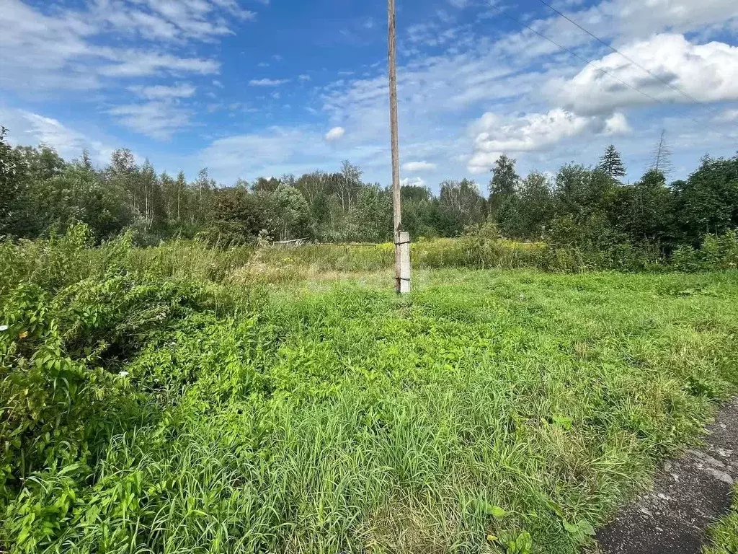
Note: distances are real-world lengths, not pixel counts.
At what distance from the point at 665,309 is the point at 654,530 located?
5297 mm

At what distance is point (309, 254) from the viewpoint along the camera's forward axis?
1496cm

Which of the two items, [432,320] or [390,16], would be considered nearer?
[432,320]

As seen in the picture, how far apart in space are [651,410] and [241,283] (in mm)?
5950

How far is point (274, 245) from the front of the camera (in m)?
15.3

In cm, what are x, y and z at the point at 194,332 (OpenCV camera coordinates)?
(-205, 66, 421)

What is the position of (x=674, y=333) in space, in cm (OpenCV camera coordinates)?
(414, 77, 483)

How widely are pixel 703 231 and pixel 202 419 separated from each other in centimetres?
1530

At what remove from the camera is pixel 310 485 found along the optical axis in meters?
2.21

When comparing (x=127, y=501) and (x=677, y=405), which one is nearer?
(x=127, y=501)

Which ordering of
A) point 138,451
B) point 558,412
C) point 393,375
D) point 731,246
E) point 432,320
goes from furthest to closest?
point 731,246 → point 432,320 → point 393,375 → point 558,412 → point 138,451

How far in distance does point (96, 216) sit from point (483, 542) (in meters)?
27.2

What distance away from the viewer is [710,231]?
1158cm

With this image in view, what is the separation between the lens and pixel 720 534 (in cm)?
206

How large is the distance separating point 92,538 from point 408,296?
5.86 meters

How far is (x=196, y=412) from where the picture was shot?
2.90 m

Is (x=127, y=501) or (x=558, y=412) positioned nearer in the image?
(x=127, y=501)

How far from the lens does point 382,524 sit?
2035mm

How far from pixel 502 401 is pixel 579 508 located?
98 centimetres

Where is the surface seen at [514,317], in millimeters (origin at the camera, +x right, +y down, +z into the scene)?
(2383, 653, 5824)

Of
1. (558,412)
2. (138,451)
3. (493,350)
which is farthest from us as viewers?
(493,350)

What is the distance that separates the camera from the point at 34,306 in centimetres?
287

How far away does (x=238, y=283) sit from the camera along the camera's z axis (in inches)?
252
